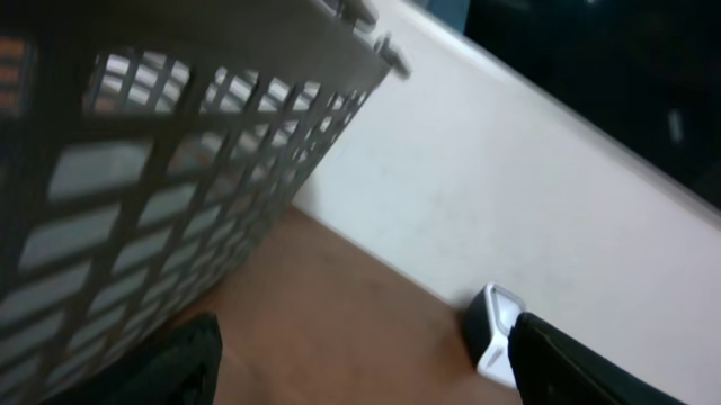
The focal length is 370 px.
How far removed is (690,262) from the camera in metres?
0.583

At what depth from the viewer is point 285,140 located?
0.206m

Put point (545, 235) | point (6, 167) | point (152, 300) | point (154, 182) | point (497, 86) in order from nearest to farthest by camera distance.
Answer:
point (6, 167) < point (154, 182) < point (152, 300) < point (497, 86) < point (545, 235)

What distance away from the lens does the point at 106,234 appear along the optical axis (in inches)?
4.43

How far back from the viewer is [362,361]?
41.3 cm

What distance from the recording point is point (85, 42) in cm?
6.3

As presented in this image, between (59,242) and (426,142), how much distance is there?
0.539m

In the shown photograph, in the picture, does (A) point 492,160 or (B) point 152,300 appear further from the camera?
(A) point 492,160

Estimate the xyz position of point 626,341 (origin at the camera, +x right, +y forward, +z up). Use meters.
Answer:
(0.462, 0.635, -0.243)

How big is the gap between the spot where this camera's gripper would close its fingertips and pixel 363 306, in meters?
0.422

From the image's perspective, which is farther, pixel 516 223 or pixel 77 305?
pixel 516 223

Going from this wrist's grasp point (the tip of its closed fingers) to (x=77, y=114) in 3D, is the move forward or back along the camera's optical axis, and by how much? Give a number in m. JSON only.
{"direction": "back", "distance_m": 0.023}

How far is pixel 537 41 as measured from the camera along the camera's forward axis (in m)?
0.559

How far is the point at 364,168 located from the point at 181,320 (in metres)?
0.373

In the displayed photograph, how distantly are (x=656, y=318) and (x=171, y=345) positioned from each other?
2.567 ft

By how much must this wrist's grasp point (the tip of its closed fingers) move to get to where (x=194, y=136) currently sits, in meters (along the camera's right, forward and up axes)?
(-0.054, 0.022, 0.055)

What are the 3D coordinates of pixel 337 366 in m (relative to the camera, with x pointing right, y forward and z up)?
(-0.027, 0.385, -0.172)

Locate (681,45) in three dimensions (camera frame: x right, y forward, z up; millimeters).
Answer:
(472, 538, 235)

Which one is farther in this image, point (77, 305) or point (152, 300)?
point (152, 300)

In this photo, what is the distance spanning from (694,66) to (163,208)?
73.2 centimetres

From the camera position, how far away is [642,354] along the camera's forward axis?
2.092ft

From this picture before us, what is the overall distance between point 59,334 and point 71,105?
10.5cm

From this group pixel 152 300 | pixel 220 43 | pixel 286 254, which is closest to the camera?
pixel 220 43

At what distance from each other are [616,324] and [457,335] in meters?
0.292

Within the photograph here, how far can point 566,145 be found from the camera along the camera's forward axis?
0.560 meters

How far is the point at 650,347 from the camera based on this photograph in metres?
0.632

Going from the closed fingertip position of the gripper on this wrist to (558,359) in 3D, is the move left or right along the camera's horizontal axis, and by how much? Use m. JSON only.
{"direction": "right", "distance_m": 0.040}
